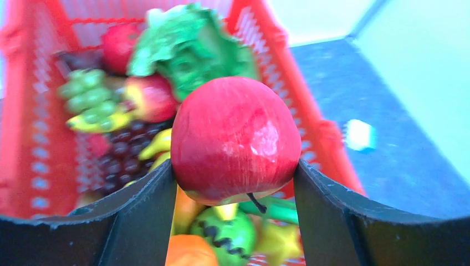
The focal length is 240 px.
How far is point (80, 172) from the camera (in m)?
0.303
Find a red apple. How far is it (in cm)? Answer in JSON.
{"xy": [235, 139], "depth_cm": 11.0}
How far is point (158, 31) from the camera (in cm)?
29.5
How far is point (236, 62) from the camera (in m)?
0.314
